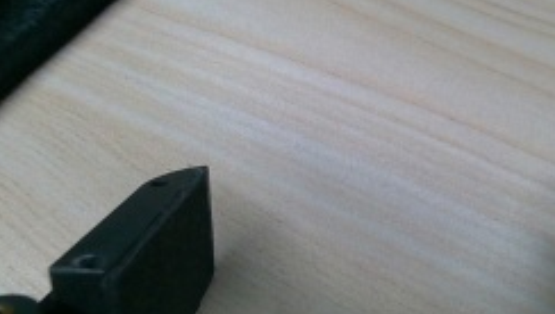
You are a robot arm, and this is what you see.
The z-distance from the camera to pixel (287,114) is 12.5 cm.
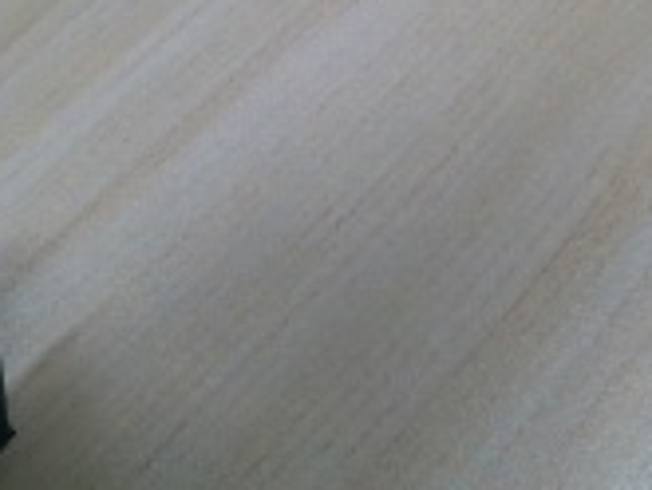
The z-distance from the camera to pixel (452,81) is 11.7 cm.
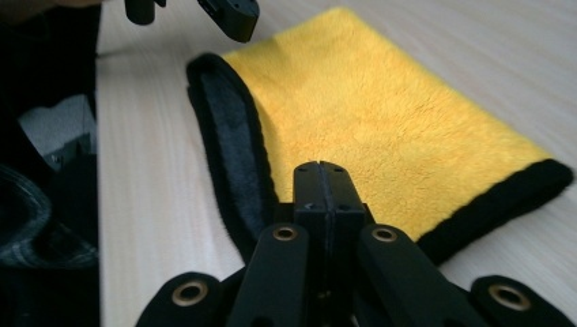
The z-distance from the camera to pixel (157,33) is 33.4 cm.
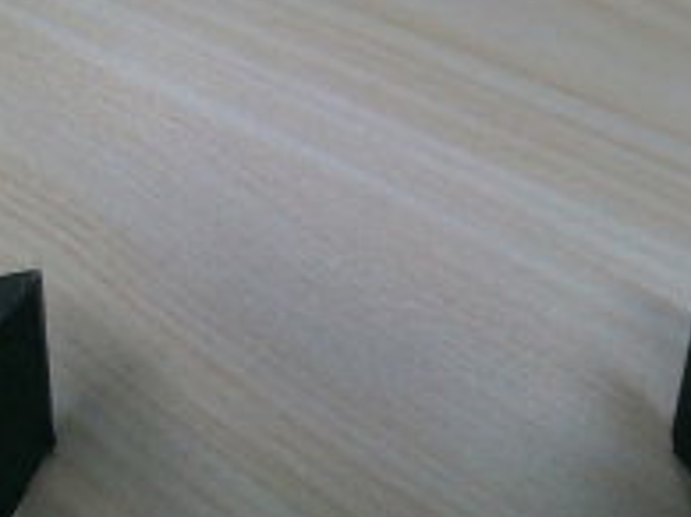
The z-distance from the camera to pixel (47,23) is 13.3 cm.
